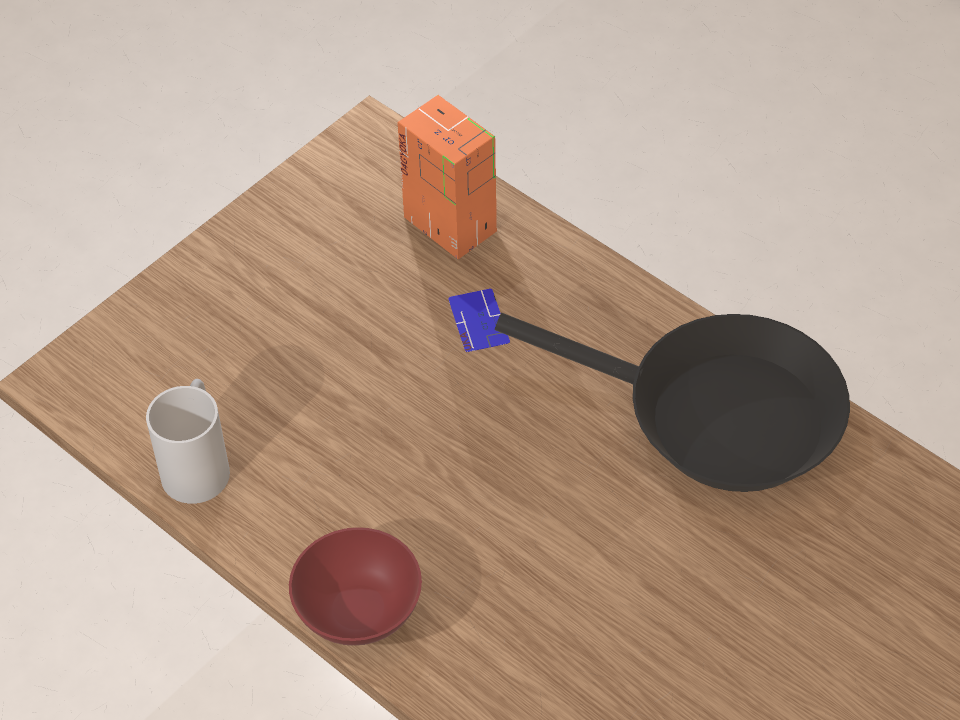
(1) Is the mug at (191, 459) nearer than 1m to the camera or not? Write 1 for yes and 0 for no.
Solution: 0
(2) Where along the depth axis is pixel (106, 44), counting from the camera? Reply in plain English.
Solution: The range from the camera to pixel (106, 44) is 3.81m.
(3) I want to know how far the box at (448, 176) is from the camera. Reply in plain English.
Solution: From the lens, the box at (448, 176) is about 2.35m away.
(4) Find the distance between the card at (477, 320) and the camera. Reply in plain English.
Solution: From the viewpoint of this photo, the card at (477, 320) is 2.39m away.
(5) How far is the pan at (725, 397) from where the picture was taken? Reply in plain English.
Solution: The distance from the camera to the pan at (725, 397) is 2.31m.
